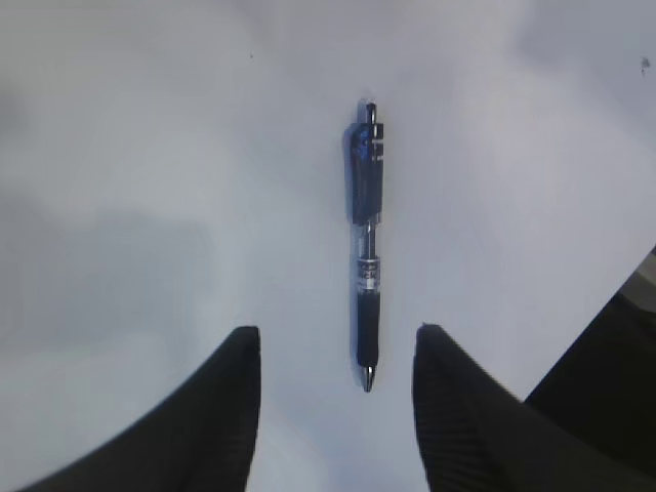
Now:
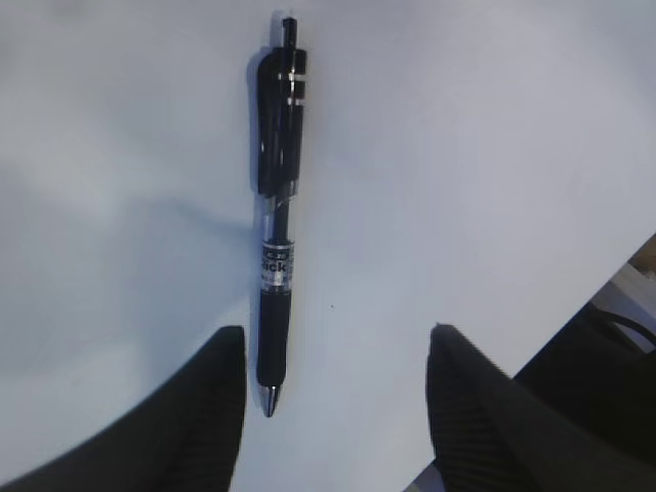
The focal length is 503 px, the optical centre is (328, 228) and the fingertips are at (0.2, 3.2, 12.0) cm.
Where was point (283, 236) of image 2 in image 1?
[372, 252]
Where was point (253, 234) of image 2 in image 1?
[351, 251]
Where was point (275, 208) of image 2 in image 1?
[366, 233]
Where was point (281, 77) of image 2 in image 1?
[367, 142]
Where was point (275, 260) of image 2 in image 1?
[367, 271]
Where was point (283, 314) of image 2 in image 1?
[375, 309]
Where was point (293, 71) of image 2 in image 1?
[375, 137]
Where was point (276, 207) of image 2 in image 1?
[366, 232]
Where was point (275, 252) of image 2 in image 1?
[367, 264]
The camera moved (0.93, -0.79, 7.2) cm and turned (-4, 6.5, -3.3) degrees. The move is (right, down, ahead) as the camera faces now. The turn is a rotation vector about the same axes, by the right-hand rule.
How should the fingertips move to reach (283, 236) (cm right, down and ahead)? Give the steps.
Same point in image 1: (372, 252)
Lens distortion: small
Corrected for the turn = (372, 252) rotated by (4, -6.5, 3.3) degrees = (314, 218)
Parallax in x = 314 - 283 = 31 px
Pixels from centre = 314 - 328 = -14 px
Depth = (focal length * move right - pixels from centre * move ahead) / parallax = (503 * 0.93 - (-14) * 7.2) / 31 = (467.79 - (-100.8)) / 31 = 568.59 / 31 = 18.3 cm
Right of the camera = (x - centre x) * depth / focal length = (283 - 328) * 18.3 / 503 = -1.6 cm
Down from the camera = (y - centre y) * depth / focal length = (236 - 228) * 18.3 / 503 = 0.3 cm
From the fingertips = (right, down, depth) - fingertips = (-1.6, 0.3, 18.3) - (0.2, 3.2, 12.0) = (-1.8, -2.9, 6.3) cm
Between the fingers? no
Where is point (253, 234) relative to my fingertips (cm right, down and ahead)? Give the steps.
Same point in image 1: (351, 251)
Lens distortion: small
Corrected for the turn = (351, 251) rotated by (4, -6.5, 3.3) degrees = (294, 215)
Parallax in x = 294 - 253 = 41 px
Pixels from centre = 294 - 328 = -34 px
Depth = (focal length * move right - pixels from centre * move ahead) / parallax = (503 * 0.93 - (-34) * 7.2) / 41 = (467.79 - (-244.8)) / 41 = 712.59 / 41 = 17.4 cm
Right of the camera = (x - centre x) * depth / focal length = (253 - 328) * 17.4 / 503 = -2.6 cm
Down from the camera = (y - centre y) * depth / focal length = (234 - 228) * 17.4 / 503 = 0.2 cm
From the fingertips = (right, down, depth) - fingertips = (-2.6, 0.2, 17.4) - (0.2, 3.2, 12.0) = (-2.8, -3.0, 5.4) cm
Between the fingers? no
